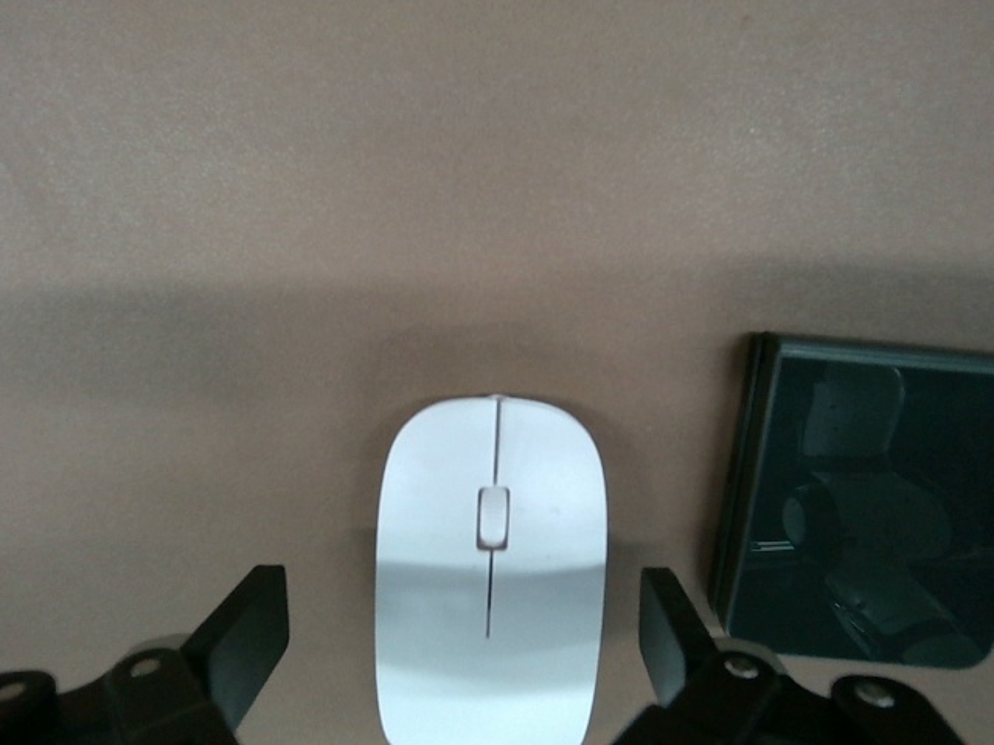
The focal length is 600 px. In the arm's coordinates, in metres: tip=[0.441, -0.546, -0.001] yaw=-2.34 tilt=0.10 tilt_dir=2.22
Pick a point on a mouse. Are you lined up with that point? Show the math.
Mouse: pixel (491, 567)
Spot straight below the gripper: (464, 606)
Error right in the image ≈ 0.009 m
Error up in the image ≈ 0.021 m
Image right, in the arm's axes = (cos(yaw), sin(yaw)) = (cos(-2.34), sin(-2.34)) = (-0.696, -0.718)
Image up, in the arm's axes = (-sin(yaw), cos(yaw)) = (0.718, -0.696)
Move = error right × image right + error up × image up = 0.009 × (-0.696, -0.718) + 0.021 × (0.718, -0.696) = (0.009, -0.021) m
Target = tip + move = (0.441, -0.546) + (0.009, -0.021) = (0.450, -0.567) m
Distance to move = √(0.009² + (-0.021)²) = 0.023 m
Lined up (within 0.02 m)? 0.023 ≥ 0.02, so no
